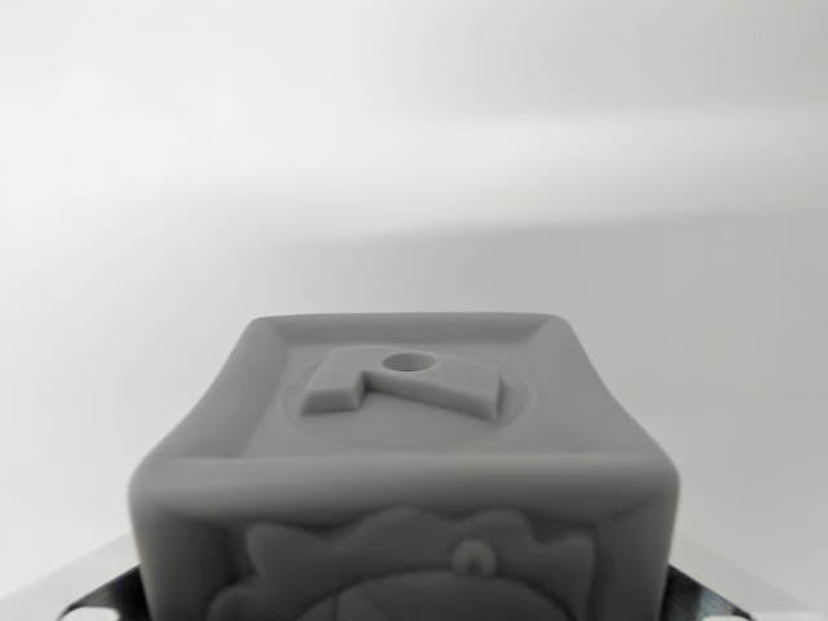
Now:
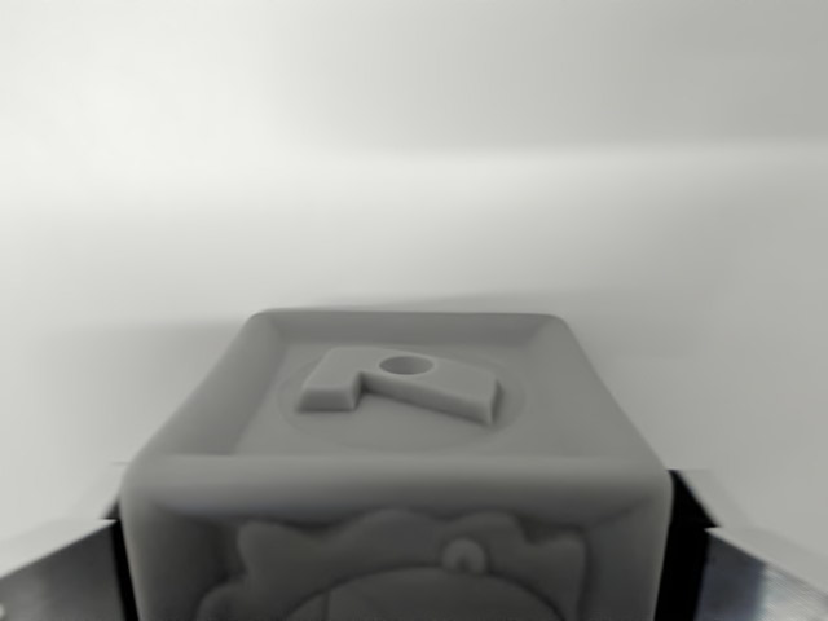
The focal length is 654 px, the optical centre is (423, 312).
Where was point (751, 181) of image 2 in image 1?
[629, 166]
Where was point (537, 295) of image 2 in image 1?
[496, 239]
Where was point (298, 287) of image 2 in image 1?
[344, 234]
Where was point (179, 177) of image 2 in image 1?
[271, 163]
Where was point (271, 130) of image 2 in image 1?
[329, 133]
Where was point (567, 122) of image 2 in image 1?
[513, 128]
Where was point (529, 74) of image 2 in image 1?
[489, 99]
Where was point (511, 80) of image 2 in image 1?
[478, 103]
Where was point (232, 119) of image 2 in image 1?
[305, 127]
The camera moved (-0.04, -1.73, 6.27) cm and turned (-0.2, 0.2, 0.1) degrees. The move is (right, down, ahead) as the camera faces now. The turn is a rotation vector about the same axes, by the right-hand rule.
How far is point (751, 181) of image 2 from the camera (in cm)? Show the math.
Same point in image 1: (629, 166)
Lens distortion: small
Without the rotation = (629, 166) rotated by (0.2, -0.2, -0.1) degrees = (626, 163)
Disparity in x = 626 - 751 = -125 px
Pixels from centre = 626 - 423 = 203 px
Depth = (focal length × move right - pixels from centre × move ahead) / disparity = (654 × (-0.04) - 203 × 6.27) / (-125) = (-26.16 - 1272.81) / (-125) = -1298.97 / (-125) = 10.4 cm
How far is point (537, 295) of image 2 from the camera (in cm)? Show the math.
Same point in image 1: (496, 239)
Lens distortion: small
Without the rotation = (496, 239) rotated by (0.2, -0.2, -0.1) degrees = (494, 237)
Disparity in y = 237 - 295 = -58 px
Pixels from centre = 237 - 312 = -75 px
Depth = (focal length × move down - pixels from centre × move ahead) / disparity = (654 × (-1.73) - (-75) × 6.27) / (-58) = (-1131.42 - (-470.25)) / (-58) = -661.17 / (-58) = 11.4 cm
